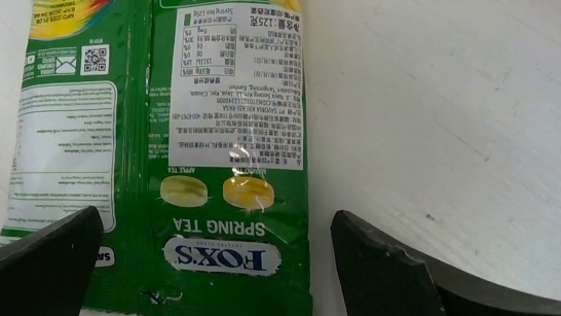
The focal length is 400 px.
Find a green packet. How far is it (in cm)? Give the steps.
Position in the image: (162, 112)
Endpoints: (18, 133), (304, 134)
Size in the image = √((304 − 18)² + (134 − 133)²) = 286 px
Actual size ≈ 11.4 cm
Distance from the camera = focal length × actual size / size in the image = 400 × 11.4 / 286 = 15.9 cm
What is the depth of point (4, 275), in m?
0.09
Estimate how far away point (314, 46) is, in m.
0.16
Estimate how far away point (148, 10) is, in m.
0.15
